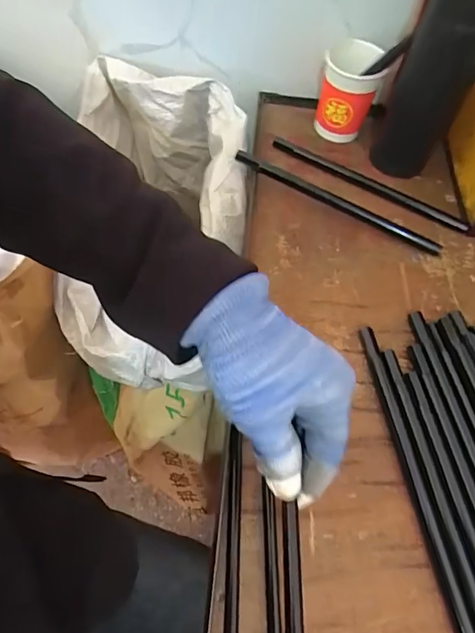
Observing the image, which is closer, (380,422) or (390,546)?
(390,546)

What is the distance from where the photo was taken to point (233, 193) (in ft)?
1.561

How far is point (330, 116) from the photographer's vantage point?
50.2 cm

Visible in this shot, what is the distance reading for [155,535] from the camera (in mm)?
444

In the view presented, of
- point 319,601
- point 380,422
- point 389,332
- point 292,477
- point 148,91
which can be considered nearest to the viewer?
point 292,477

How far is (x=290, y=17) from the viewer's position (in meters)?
0.572

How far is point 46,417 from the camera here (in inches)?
23.78

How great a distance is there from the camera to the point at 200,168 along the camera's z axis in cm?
59.7

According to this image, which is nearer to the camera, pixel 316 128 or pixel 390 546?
pixel 390 546

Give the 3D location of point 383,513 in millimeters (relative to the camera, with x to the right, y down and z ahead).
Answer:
(102, 137, 305)

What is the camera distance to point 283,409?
8.50 inches

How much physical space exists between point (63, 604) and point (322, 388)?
266mm

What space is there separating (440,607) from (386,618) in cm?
3.6

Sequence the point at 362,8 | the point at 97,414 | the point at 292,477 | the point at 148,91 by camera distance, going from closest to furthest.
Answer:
the point at 292,477 < the point at 148,91 < the point at 362,8 < the point at 97,414

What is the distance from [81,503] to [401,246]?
1.289 ft

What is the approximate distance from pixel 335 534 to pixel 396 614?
0.056 meters

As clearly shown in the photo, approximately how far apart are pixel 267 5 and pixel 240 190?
27.9cm

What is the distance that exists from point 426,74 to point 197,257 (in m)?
0.334

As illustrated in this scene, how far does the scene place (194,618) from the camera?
388mm

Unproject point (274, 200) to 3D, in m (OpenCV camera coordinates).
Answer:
(0.039, -0.120, 0.456)

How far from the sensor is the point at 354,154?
51.2 cm

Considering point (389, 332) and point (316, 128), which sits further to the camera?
point (316, 128)

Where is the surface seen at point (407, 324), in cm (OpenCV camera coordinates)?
(15.1, 0.7, 38.9)
